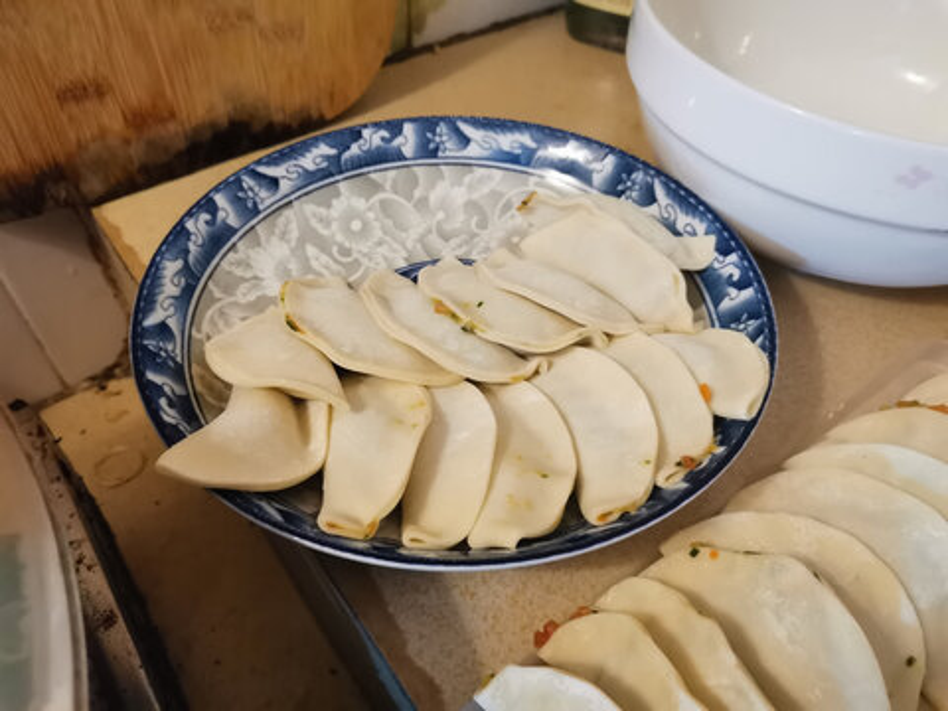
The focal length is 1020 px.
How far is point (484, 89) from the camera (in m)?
0.587
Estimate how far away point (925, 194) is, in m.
0.381
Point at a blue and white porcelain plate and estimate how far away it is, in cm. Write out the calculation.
Position in the image: (403, 230)
Opposite edges: (137, 301), (753, 265)
Size in pixels = sqrt((753 - 137)^2 + (301 - 265)^2) = 617 px
Actual size: about 27.5 cm
Distance = focal length * actual size / size in pixels = 1020 * 27.5 / 617 = 45.5 cm
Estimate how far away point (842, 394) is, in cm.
43.0
